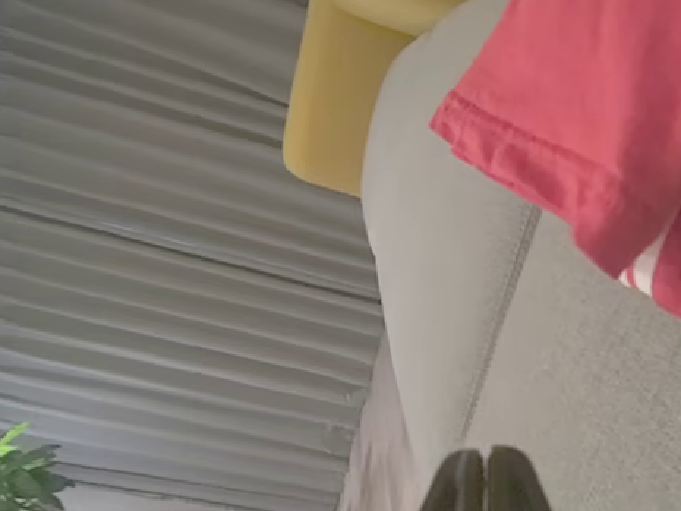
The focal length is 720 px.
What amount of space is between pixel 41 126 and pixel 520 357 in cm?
382.2

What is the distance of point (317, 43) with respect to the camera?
9.196 feet

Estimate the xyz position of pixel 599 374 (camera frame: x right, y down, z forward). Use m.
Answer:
(0.094, 0.042, 0.252)

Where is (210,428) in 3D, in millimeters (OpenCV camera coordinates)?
(-734, 973, 4157)

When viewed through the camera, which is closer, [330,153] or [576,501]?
[576,501]

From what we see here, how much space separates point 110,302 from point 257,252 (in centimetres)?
79.8

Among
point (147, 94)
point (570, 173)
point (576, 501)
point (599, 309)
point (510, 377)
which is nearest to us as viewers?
point (570, 173)

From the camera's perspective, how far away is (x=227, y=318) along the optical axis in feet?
13.144

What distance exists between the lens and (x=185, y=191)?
387.0 centimetres

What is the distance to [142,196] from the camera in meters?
3.880

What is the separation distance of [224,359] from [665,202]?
4.010 meters

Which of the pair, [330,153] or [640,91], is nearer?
[640,91]

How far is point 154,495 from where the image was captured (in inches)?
165.22

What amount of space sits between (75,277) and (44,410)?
79.6cm

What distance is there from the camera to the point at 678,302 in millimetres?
176

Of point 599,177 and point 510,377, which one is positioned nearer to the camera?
point 599,177

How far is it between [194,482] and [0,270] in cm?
147.6

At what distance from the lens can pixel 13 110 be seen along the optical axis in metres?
3.824

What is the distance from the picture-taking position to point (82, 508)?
12.783 feet

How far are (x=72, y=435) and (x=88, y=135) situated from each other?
161.0 centimetres

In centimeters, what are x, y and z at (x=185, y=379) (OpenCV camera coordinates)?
(-83.7, 68.4, 409.4)

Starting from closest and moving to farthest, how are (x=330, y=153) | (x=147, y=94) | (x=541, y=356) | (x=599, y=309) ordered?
(x=599, y=309)
(x=541, y=356)
(x=330, y=153)
(x=147, y=94)

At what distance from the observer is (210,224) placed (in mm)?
3901
